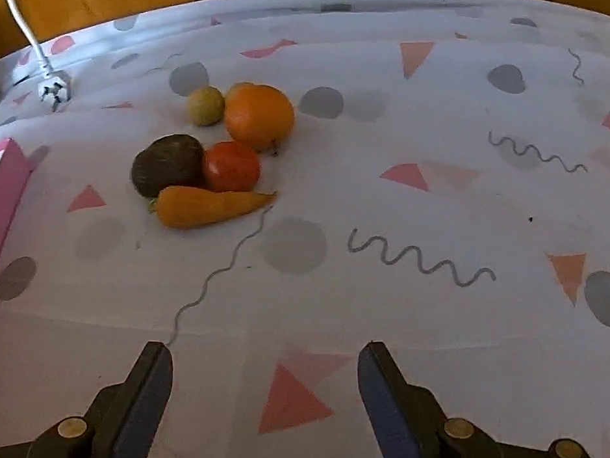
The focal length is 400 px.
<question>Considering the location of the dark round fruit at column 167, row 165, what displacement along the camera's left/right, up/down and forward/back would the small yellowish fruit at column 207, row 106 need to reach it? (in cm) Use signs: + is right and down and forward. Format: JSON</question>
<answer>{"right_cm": -1.5, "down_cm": 4.7, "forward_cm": -4.1}</answer>
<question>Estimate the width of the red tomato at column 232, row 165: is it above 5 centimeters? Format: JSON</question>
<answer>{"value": false}</answer>
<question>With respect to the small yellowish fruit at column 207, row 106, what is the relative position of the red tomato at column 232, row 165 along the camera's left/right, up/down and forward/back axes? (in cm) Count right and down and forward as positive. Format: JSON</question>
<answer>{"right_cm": 2.0, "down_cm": 4.9, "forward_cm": -4.7}</answer>
